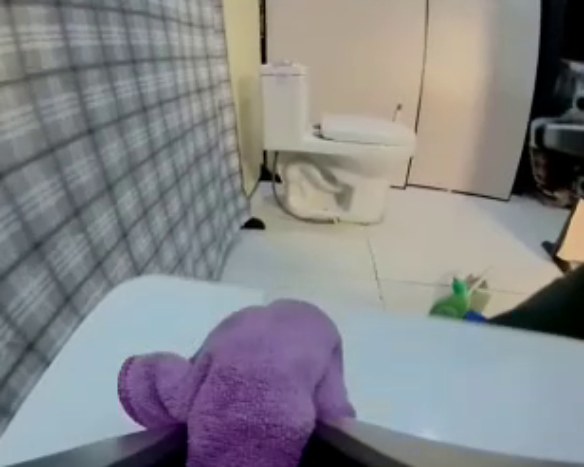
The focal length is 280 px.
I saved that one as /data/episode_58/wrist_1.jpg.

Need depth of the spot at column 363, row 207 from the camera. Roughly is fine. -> The spot at column 363, row 207 is at a depth of 53 inches.
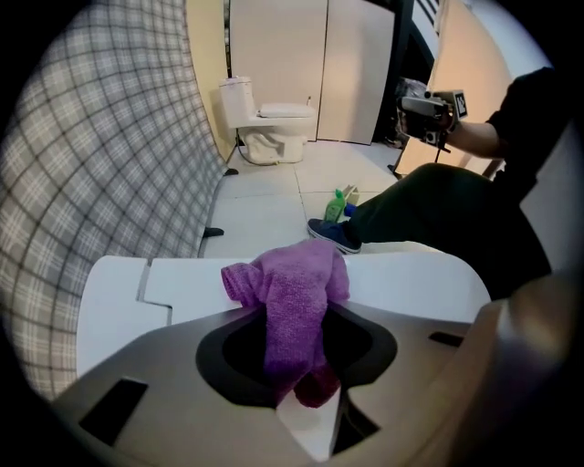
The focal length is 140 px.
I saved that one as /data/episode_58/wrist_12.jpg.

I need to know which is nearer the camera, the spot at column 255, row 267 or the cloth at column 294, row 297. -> Depth-wise, of the spot at column 255, row 267 and the cloth at column 294, row 297, the nearer is the cloth at column 294, row 297.
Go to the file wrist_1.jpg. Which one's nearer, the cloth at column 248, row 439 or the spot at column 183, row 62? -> Between the cloth at column 248, row 439 and the spot at column 183, row 62, the lens is nearest to the cloth at column 248, row 439.
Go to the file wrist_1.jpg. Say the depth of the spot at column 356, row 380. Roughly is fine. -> The distance between the lens and the spot at column 356, row 380 is 7 inches.
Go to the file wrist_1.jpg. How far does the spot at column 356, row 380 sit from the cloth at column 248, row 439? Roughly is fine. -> In the real scene, the cloth at column 248, row 439 and the spot at column 356, row 380 are separated by 5 inches, point to point.
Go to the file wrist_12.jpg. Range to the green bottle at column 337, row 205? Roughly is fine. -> From the lens, the green bottle at column 337, row 205 is about 25 inches away.
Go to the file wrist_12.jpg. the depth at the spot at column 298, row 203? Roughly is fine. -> The spot at column 298, row 203 has a depth from the camera of 33 inches.
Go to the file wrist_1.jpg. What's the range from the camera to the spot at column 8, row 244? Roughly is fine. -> Looking through the camera, the spot at column 8, row 244 is about 8 inches away.
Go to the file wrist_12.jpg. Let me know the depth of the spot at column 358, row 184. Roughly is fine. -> From the lens, the spot at column 358, row 184 is about 39 inches away.
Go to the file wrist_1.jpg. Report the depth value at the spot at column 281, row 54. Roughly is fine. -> The camera sees the spot at column 281, row 54 at a depth of 59 inches.
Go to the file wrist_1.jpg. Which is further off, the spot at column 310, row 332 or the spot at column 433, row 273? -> Of the two, the spot at column 310, row 332 and the spot at column 433, row 273, the farther is the spot at column 433, row 273.
